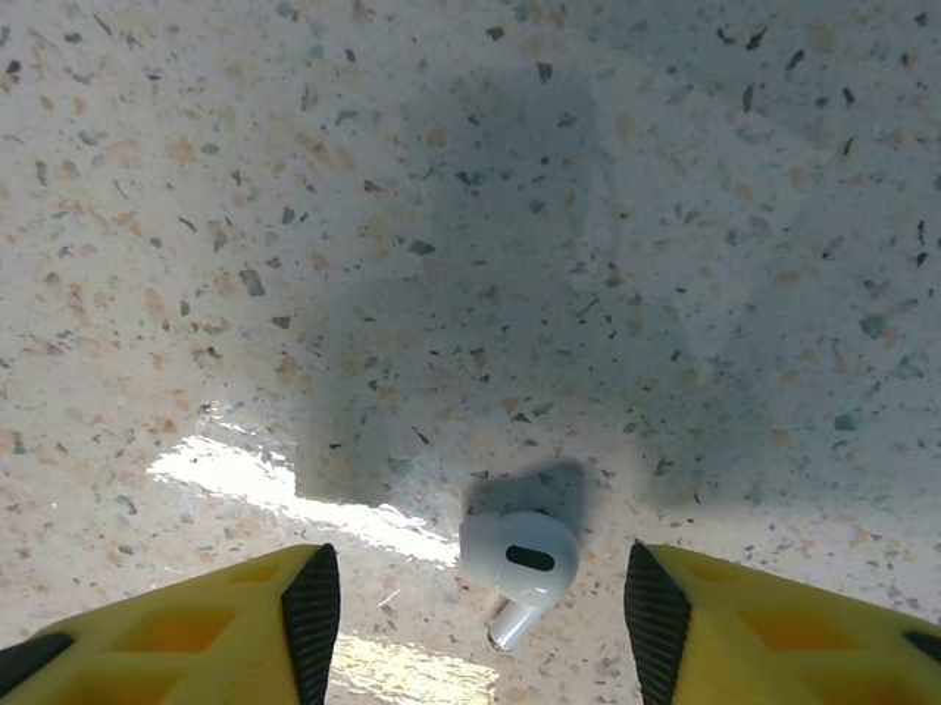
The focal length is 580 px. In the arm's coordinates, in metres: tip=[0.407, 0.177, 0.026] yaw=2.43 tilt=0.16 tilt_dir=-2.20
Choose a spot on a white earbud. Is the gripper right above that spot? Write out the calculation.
White earbud: at (521, 554)
Going straight down, the gripper lands at: (481, 555)
Error right in the image ≈ 0.007 m
Error up in the image ≈ 0.002 m
Image right, in the arm's axes = (cos(yaw), sin(yaw)) = (cos(2.43), sin(2.43)) = (-0.757, 0.653)
Image up, in the arm's axes = (-sin(yaw), cos(yaw)) = (-0.653, -0.757)
Move = error right × image right + error up × image up = 0.007 × (-0.757, 0.653) + 0.002 × (-0.653, -0.757) = (-0.007, 0.003) m
Target = tip + move = (0.407, 0.177) + (-0.007, 0.003) = (0.400, 0.180) m
Length of the move = √((-0.007)² + 0.003²) = 0.008 m
Lined up (within 0.02 m)? 0.008 < 0.02, so yes
